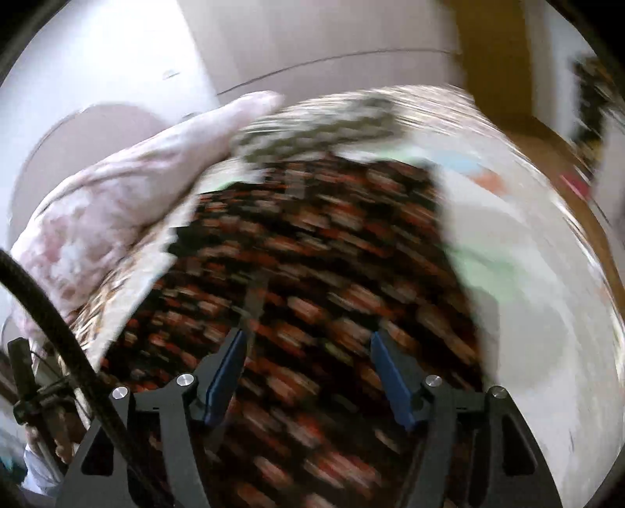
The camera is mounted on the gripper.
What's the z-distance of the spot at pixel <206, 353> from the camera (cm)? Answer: It's about 23.4 cm away.
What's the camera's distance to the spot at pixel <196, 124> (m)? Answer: Close to 0.602 m.
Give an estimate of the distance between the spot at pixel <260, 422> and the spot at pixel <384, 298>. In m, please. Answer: The distance is about 0.157 m.
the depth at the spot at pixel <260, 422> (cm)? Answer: Roughly 16.9 cm from the viewpoint.
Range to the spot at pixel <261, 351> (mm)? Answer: 218 mm from the camera.
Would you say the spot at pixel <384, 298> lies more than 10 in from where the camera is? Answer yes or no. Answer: no
